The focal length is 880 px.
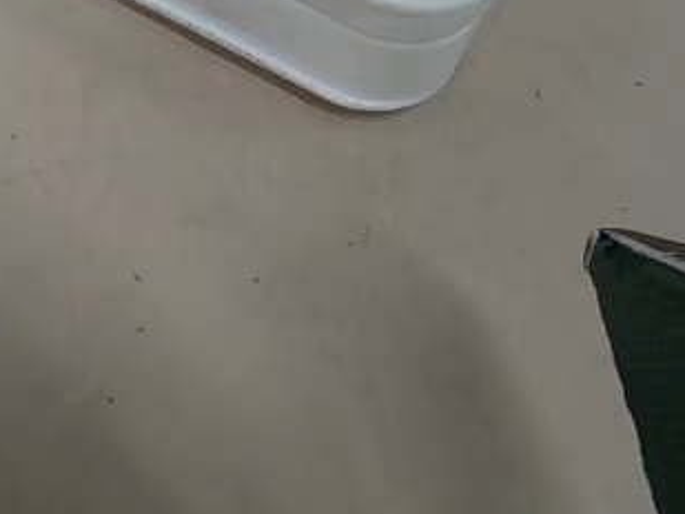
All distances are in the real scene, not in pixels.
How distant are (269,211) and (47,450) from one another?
0.049m

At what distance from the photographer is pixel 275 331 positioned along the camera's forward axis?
121mm

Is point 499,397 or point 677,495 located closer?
point 677,495

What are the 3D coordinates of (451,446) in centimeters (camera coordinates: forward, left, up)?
(11.9, -1.4, -2.5)

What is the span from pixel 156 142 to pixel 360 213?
34 millimetres

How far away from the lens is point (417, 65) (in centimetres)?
14.4

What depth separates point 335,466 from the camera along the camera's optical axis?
0.114 meters

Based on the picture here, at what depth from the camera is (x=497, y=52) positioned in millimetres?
165

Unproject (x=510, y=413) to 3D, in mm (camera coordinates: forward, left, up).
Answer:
(124, -22, -21)

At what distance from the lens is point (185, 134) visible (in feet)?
0.450

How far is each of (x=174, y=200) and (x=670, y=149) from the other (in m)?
0.089

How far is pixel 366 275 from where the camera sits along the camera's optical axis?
0.426 ft

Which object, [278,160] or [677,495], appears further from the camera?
[278,160]

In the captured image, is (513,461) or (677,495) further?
(513,461)

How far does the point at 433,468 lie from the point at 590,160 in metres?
0.066

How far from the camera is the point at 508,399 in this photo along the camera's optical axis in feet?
0.410

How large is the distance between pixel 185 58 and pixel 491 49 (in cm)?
5.7

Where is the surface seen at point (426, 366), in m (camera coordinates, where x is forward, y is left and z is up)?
(0.125, -0.011, -0.015)

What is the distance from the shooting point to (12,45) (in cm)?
13.6

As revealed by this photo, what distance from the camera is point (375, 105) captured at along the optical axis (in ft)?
0.486
